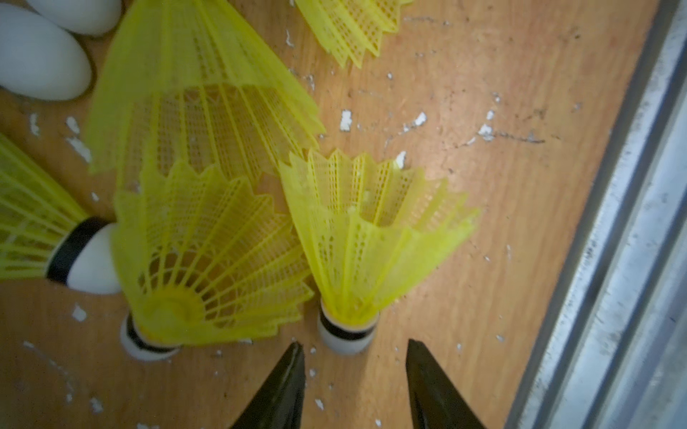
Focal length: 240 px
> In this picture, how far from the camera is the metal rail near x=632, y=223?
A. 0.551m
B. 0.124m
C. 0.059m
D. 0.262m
B
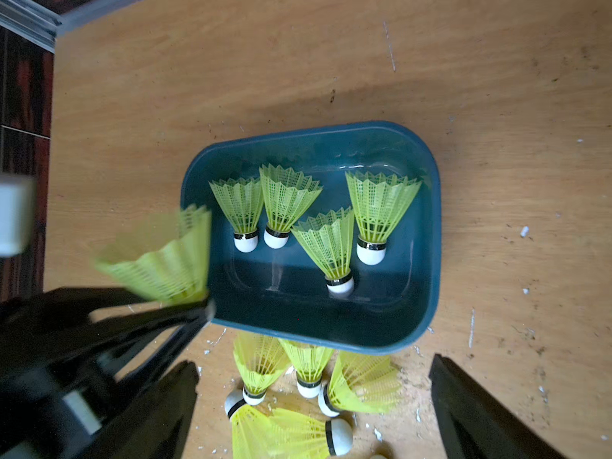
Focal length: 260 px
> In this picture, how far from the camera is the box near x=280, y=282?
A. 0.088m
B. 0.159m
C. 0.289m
C
